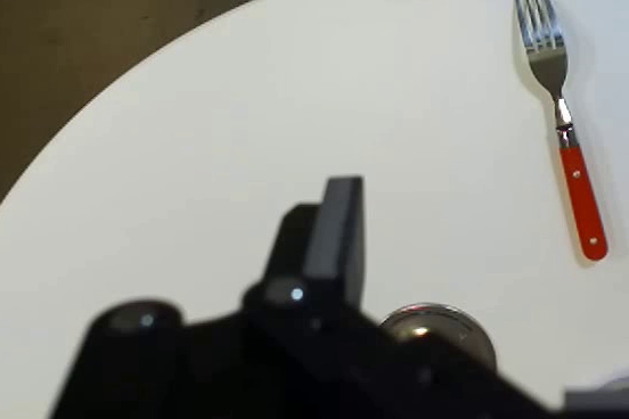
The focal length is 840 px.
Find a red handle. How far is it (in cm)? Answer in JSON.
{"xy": [574, 171], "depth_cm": 57.0}
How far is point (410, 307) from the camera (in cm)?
61.0
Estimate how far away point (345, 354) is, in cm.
10.2
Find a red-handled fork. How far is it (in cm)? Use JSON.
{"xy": [539, 25], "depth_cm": 55.4}
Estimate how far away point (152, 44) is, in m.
1.373
